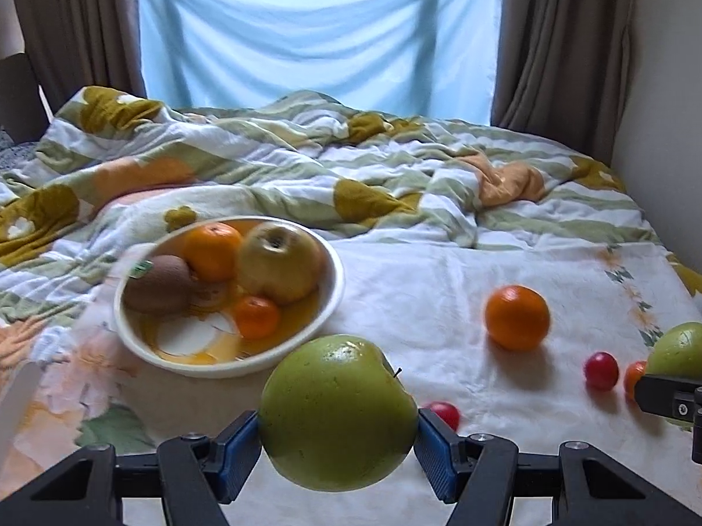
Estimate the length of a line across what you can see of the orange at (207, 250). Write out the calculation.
Real span ≈ 5.4 cm
Edges: (202, 282), (212, 222)
Span in the image = √((212 − 202)² + (282 − 222)²) = 61 px
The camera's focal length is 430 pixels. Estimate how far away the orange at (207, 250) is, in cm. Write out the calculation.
Distance = focal length × real span / span in the image = 430 × 5.4 / 61 = 38.1 cm
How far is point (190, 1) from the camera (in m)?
1.164
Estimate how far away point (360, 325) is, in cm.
35.7
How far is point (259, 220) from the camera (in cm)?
41.5
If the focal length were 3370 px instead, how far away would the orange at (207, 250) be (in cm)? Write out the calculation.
Distance = focal length × real span / span in the image = 3370 × 5.4 / 61 = 298.3 cm
